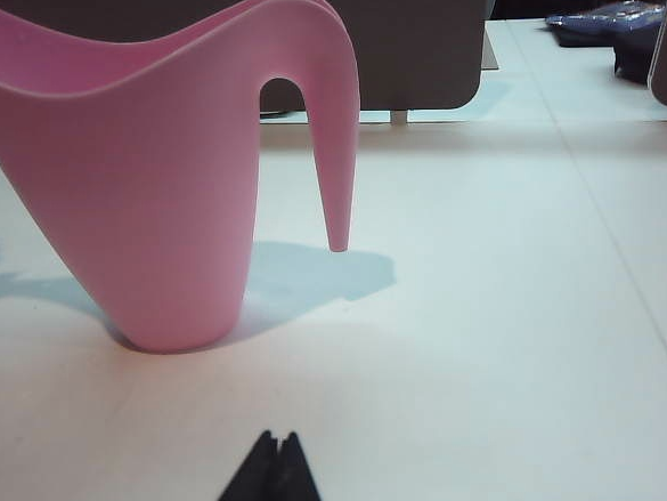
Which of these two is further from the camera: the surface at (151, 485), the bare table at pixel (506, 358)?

the bare table at pixel (506, 358)

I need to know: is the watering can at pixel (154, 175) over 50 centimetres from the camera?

no

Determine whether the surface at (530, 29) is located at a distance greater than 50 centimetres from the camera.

yes

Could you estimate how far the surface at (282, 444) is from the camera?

about 28.8 centimetres

